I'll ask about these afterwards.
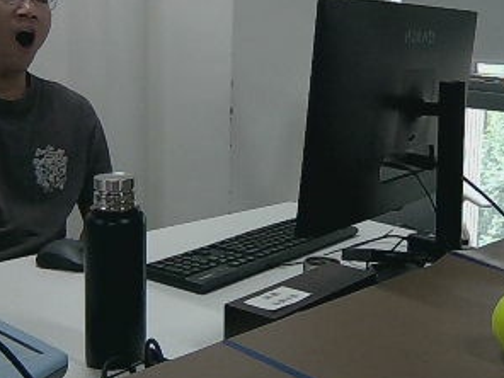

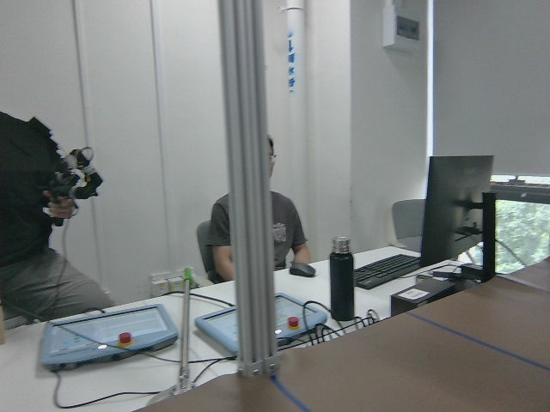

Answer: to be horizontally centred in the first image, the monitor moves left.
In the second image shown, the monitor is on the right.
